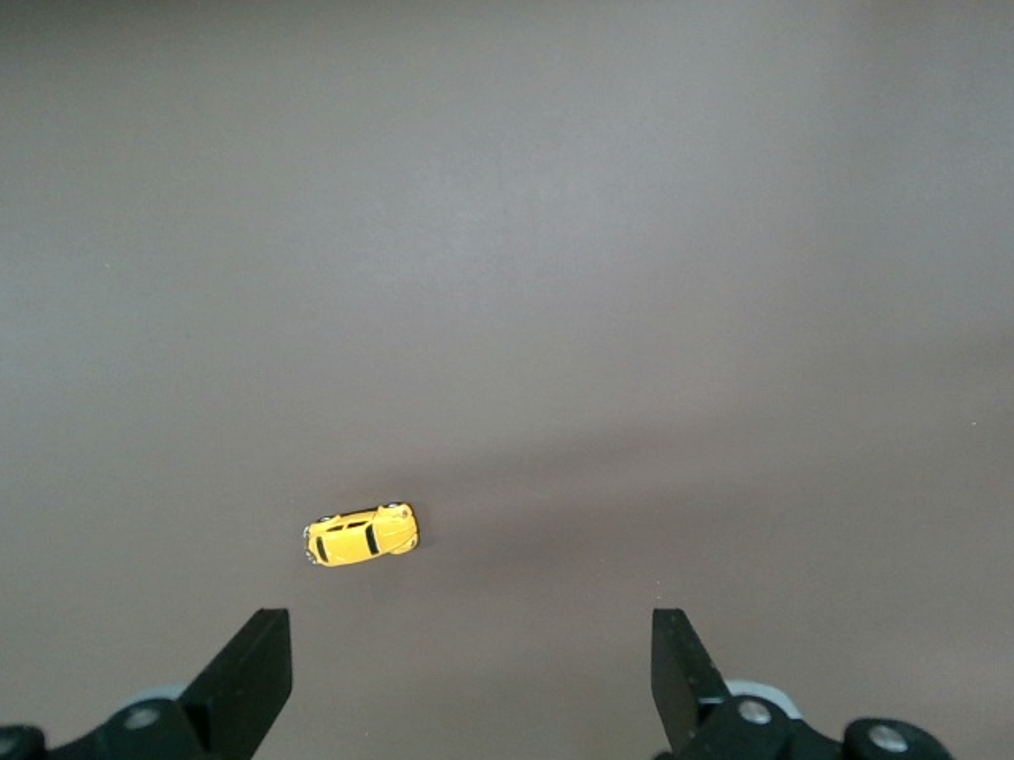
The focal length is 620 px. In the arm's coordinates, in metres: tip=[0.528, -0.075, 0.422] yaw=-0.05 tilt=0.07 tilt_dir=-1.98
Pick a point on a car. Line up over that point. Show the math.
Car: at (362, 535)
Going straight down, the gripper lands at: (512, 381)
Offset right in the picture ≈ -0.145 m
Offset up in the picture ≈ -0.139 m
Picture right, in the arm's axes = (cos(yaw), sin(yaw)) = (cos(-0.05), sin(-0.05)) = (0.999, -0.050)
Picture up, in the arm's axes = (-sin(yaw), cos(yaw)) = (0.050, 0.999)
Move = offset right · picture right + offset up · picture up = -0.145 · (0.999, -0.050) + (-0.139) · (0.050, 0.999) = (-0.152, -0.132) m
Target = tip + move = (0.528, -0.075) + (-0.152, -0.132) = (0.376, -0.207) m
Length of the move = √((-0.152)² + (-0.132)²) = 0.201 m
Lined up before moving (within 0.02 m)? 0.201 ≥ 0.02, so no
